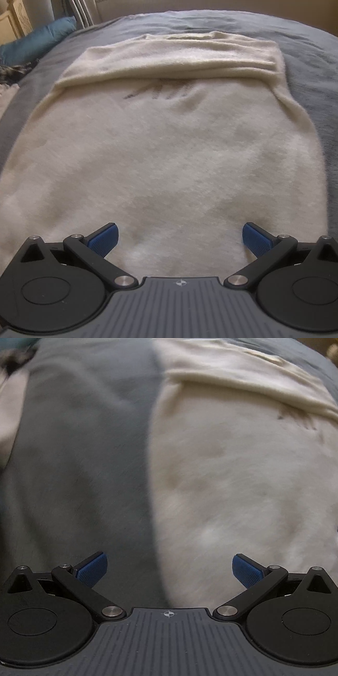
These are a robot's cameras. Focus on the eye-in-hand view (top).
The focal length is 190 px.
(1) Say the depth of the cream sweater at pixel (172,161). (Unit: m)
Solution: Estimated at 0.197 m.
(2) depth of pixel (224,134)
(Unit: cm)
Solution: I'd say 20.6 cm.
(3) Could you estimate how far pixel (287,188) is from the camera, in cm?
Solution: I'd estimate 15.7 cm.
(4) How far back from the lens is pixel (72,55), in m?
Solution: Around 0.506 m.
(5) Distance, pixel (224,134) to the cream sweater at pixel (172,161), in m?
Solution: They're about 0.066 m apart.
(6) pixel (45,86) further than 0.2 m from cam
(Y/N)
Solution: Y
